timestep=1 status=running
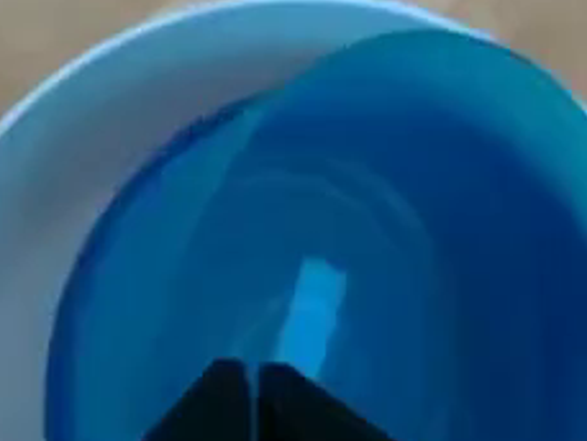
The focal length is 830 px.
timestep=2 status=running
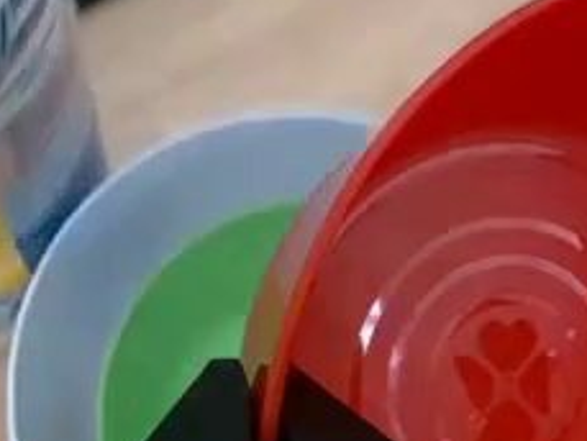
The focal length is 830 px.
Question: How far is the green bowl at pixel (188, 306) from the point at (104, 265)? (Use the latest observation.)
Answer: approx. 27mm

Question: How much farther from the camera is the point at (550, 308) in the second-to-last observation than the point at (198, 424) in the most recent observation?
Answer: 91mm

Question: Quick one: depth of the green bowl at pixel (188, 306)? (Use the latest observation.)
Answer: approx. 237mm

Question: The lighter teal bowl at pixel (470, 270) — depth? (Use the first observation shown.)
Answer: approx. 171mm

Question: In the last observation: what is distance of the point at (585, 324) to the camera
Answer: approx. 150mm

